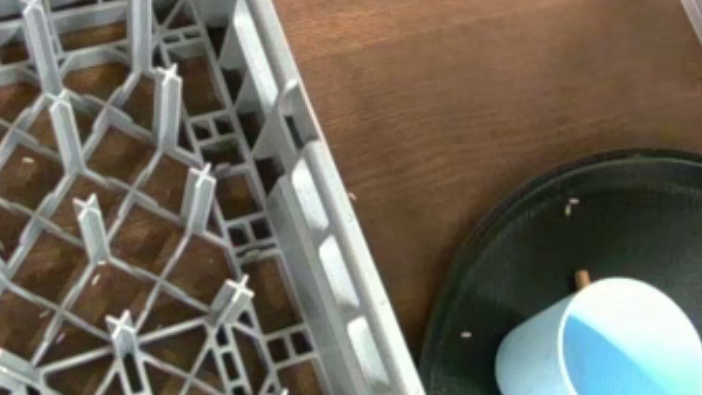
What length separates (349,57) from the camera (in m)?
0.457

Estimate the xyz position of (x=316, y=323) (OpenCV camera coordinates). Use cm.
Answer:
(-1.9, 6.6, 35.4)

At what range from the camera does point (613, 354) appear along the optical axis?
37.5 cm

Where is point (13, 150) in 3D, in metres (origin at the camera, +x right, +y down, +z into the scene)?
(-0.191, -0.027, 0.362)

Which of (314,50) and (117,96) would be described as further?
(314,50)

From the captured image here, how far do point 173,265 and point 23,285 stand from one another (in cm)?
8.0

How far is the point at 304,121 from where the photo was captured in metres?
0.319

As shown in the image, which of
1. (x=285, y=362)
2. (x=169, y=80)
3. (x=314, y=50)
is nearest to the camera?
(x=169, y=80)

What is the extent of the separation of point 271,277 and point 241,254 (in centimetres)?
2.1

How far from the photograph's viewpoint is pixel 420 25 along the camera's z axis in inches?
18.96

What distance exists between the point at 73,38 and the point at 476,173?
10.54 inches

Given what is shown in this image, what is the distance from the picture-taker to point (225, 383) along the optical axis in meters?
0.347

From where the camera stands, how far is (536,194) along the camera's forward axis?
443 mm

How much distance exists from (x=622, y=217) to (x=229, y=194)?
25.7 centimetres

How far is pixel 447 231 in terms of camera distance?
1.414 ft

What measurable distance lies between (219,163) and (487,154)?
0.584ft

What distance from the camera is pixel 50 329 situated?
32.9cm

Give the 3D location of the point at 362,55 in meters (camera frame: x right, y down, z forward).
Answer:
(0.006, -0.095, 0.460)

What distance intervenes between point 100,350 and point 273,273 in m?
0.103

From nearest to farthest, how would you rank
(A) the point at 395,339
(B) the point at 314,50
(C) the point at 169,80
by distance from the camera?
(A) the point at 395,339
(C) the point at 169,80
(B) the point at 314,50

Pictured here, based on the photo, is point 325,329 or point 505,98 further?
point 505,98

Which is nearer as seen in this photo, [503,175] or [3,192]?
[3,192]

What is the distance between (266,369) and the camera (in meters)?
0.358
